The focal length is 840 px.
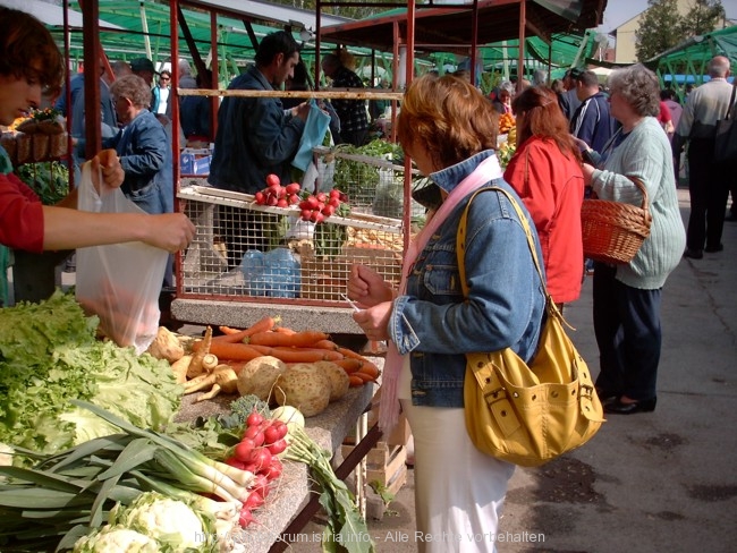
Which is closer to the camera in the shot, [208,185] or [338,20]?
[208,185]

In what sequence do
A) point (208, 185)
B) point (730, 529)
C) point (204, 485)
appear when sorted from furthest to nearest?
point (208, 185), point (730, 529), point (204, 485)

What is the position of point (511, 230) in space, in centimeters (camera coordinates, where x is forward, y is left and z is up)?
(233, -40, 13)

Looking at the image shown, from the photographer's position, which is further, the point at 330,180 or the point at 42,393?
the point at 330,180

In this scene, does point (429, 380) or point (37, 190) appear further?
point (37, 190)

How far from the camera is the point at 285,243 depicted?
4.74 m

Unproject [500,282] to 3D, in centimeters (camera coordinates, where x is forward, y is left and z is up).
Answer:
(230, -36, -2)

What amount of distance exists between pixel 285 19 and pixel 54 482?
899 cm

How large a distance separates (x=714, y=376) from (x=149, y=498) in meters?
5.65

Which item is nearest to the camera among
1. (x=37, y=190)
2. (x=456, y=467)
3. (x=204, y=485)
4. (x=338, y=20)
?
(x=204, y=485)

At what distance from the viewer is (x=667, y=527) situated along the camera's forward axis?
164 inches

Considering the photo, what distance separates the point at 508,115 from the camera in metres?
12.8

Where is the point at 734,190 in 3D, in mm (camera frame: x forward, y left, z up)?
(11664, -5090, 1192)

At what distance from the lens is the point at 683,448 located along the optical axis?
5.14 m

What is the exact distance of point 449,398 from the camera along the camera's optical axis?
8.08 feet

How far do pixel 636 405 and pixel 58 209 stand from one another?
446 centimetres

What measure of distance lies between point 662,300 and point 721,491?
15.5 feet

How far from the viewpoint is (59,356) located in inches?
89.4

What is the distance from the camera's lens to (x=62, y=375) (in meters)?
2.25

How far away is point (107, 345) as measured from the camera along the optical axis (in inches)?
98.3

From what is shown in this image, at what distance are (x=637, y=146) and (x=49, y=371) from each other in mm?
3906

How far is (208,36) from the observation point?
19.5 metres

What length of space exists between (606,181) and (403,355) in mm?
2880
